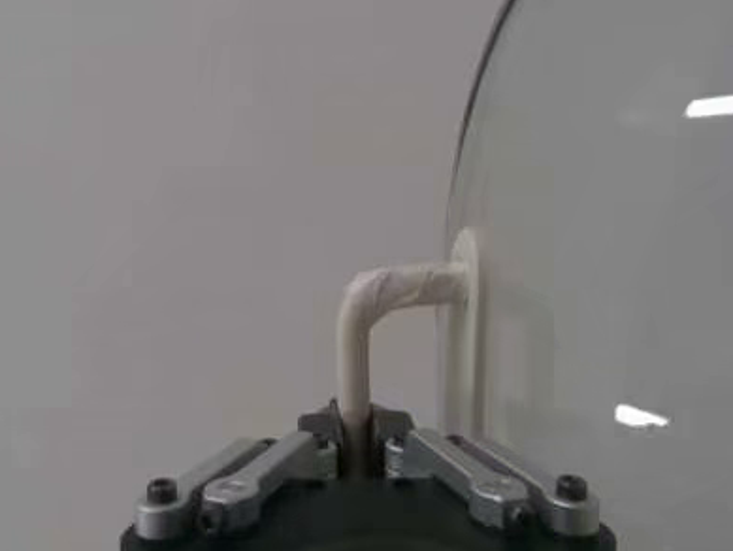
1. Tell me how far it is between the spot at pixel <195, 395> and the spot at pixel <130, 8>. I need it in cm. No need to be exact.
35 cm
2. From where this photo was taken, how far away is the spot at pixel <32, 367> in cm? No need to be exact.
54 cm
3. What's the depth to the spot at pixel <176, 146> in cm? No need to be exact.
54 cm
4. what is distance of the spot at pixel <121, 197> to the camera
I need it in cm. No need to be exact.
54 cm
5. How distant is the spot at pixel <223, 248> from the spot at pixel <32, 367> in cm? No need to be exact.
21 cm
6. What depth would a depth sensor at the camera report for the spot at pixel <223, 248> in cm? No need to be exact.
54 cm
